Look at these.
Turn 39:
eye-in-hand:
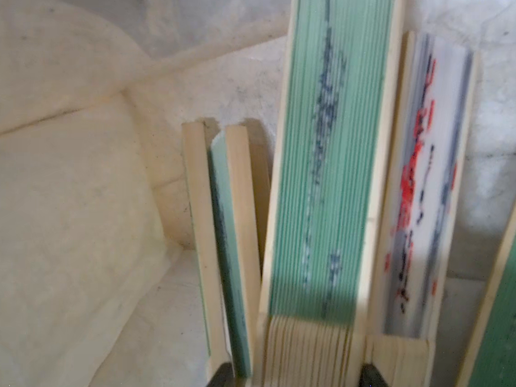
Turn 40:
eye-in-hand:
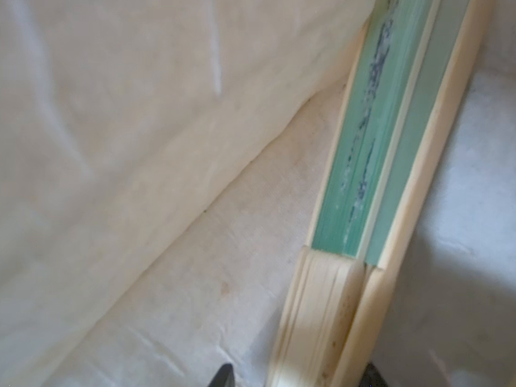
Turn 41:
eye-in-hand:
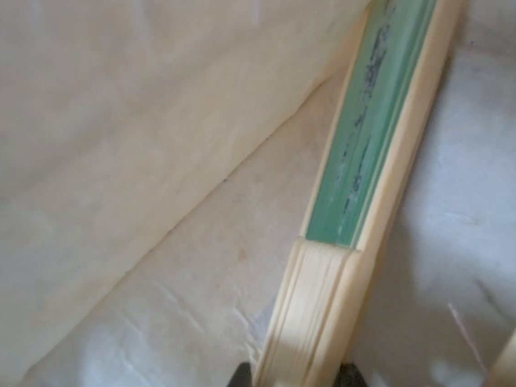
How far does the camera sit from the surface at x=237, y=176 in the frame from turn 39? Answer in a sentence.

The estimated depth of the surface at x=237, y=176 in the frame from turn 39 from the camera is 13.3 centimeters.

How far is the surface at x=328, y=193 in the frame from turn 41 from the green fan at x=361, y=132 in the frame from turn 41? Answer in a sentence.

A string stretched from the surface at x=328, y=193 in the frame from turn 41 to the green fan at x=361, y=132 in the frame from turn 41 would measure 2.2 centimeters.

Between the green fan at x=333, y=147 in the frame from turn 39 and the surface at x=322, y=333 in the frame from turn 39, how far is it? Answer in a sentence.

The Euclidean distance from the surface at x=322, y=333 in the frame from turn 39 to the green fan at x=333, y=147 in the frame from turn 39 measures 5.4 centimeters.

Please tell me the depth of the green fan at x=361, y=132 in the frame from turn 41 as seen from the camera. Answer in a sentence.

The depth of the green fan at x=361, y=132 in the frame from turn 41 is 9.8 centimeters.

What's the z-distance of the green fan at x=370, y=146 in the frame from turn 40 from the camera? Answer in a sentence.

The depth of the green fan at x=370, y=146 in the frame from turn 40 is 8.8 centimeters.

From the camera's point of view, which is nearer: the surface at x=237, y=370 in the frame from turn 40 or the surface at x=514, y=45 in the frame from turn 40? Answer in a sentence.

Checking the surface at x=237, y=370 in the frame from turn 40 against the surface at x=514, y=45 in the frame from turn 40, the one with less depth is the surface at x=514, y=45 in the frame from turn 40.

